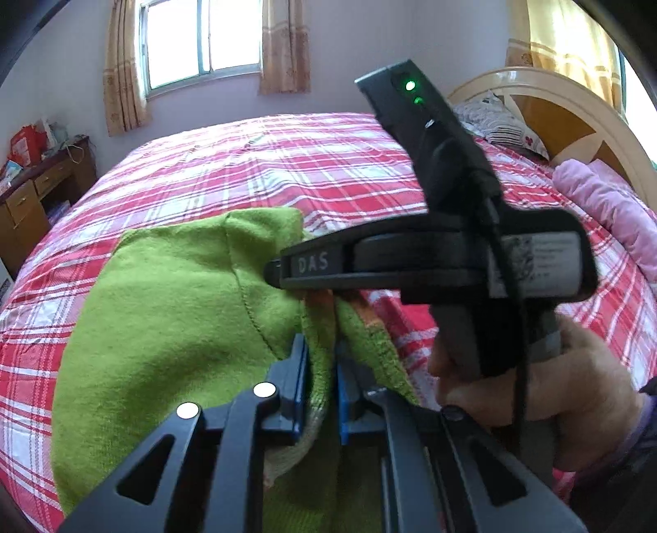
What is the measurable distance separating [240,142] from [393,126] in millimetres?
622

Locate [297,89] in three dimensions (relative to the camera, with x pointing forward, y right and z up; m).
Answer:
(1.476, -0.170, 1.403)

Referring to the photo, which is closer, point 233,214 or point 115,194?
point 233,214

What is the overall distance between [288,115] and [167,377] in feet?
4.05

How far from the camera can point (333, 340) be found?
108 mm

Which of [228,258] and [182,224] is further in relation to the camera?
[182,224]

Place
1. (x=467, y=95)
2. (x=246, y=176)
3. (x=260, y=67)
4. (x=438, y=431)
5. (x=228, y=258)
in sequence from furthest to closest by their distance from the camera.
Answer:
(x=260, y=67) → (x=467, y=95) → (x=246, y=176) → (x=228, y=258) → (x=438, y=431)

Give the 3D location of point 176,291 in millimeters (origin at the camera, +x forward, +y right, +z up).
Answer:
(141, -92, -8)

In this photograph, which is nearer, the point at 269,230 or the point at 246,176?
the point at 269,230

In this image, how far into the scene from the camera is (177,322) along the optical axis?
12.2 centimetres

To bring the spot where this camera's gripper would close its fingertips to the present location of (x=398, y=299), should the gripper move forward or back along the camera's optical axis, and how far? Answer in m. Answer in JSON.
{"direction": "forward", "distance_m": 0.053}

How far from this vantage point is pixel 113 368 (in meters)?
0.09

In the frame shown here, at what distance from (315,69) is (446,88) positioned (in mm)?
1007

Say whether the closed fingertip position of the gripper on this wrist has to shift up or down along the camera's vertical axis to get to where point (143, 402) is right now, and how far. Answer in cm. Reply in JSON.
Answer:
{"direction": "down", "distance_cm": 2.3}

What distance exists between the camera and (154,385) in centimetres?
9.3

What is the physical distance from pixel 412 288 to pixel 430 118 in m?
0.06

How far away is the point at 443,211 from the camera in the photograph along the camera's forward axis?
6.7 centimetres

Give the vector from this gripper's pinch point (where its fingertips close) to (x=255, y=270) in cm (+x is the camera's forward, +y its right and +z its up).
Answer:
(3.8, -4.4, 4.0)

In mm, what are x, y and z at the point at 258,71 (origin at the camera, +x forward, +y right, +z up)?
(1376, -475, 1576)

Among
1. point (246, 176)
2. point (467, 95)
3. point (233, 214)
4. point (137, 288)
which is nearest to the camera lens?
point (137, 288)

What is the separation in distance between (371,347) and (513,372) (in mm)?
64

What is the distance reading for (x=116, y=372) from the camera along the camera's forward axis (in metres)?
0.09

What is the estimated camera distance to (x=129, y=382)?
0.09 metres

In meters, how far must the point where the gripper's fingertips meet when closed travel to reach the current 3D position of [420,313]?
0.09

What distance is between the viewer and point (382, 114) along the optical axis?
8.1 cm

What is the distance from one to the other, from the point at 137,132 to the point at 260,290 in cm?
215.7

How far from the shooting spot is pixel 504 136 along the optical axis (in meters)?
0.73
